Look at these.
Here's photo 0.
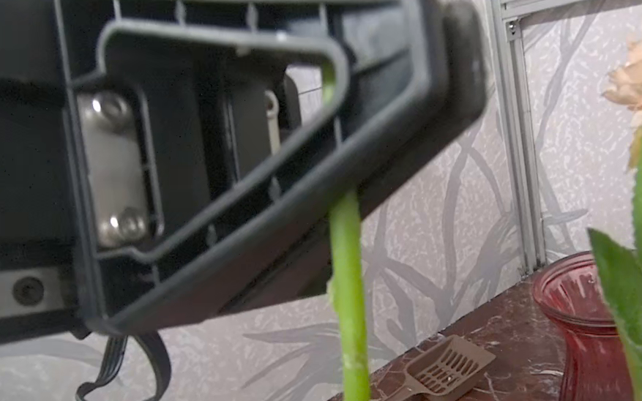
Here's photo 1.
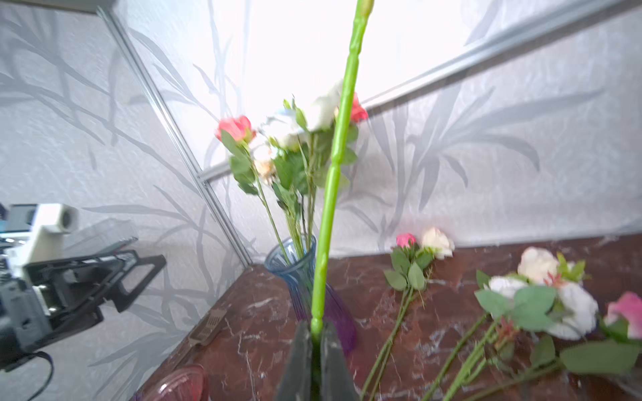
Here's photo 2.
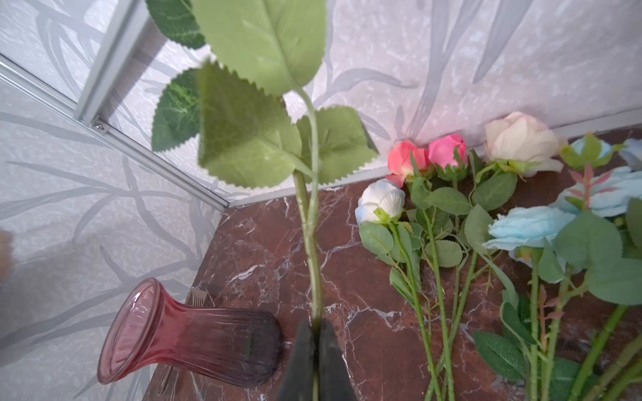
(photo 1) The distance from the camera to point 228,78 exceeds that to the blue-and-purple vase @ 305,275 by 28 cm.
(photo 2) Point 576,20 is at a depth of 22 cm.
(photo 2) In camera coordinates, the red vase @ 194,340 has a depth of 28 cm.
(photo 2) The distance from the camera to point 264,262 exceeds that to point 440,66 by 21 cm.
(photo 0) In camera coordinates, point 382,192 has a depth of 8 cm.
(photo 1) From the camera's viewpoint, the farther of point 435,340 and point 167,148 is point 167,148.
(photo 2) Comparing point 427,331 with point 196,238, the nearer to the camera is point 427,331.
